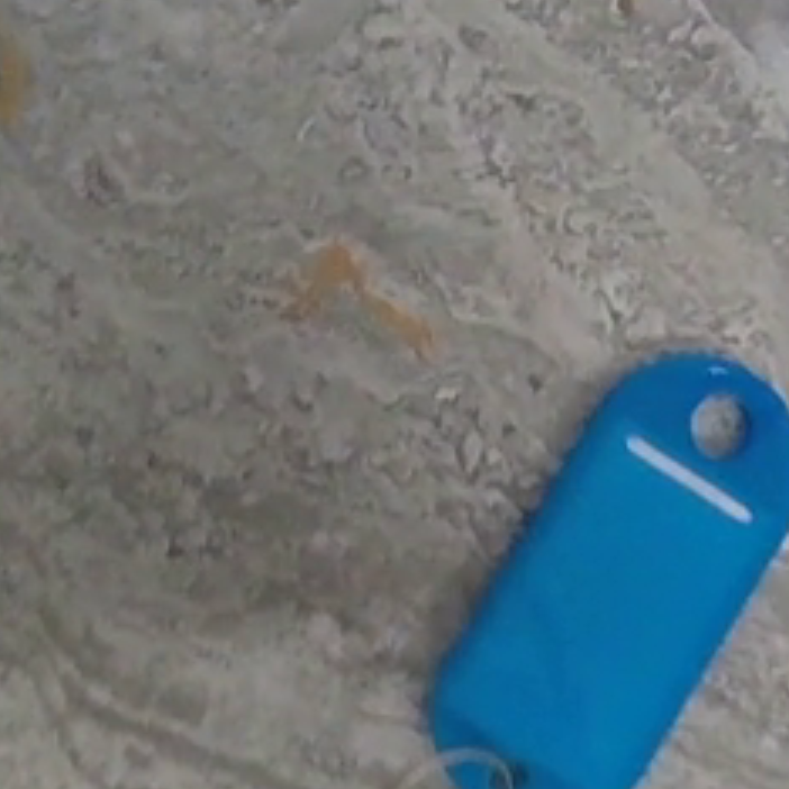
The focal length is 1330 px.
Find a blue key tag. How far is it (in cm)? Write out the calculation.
Position in the image: (635, 568)
Edges: (523, 534), (716, 651)
Size in pixels = √((716 - 523)² + (651 - 534)²) = 226 px
True size ≈ 2.2 cm
Depth = focal length × true size / size in pixels = 1330 × 2.2 / 226 = 12.9 cm
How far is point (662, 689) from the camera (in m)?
0.126
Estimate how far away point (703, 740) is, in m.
0.132
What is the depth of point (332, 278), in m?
0.123
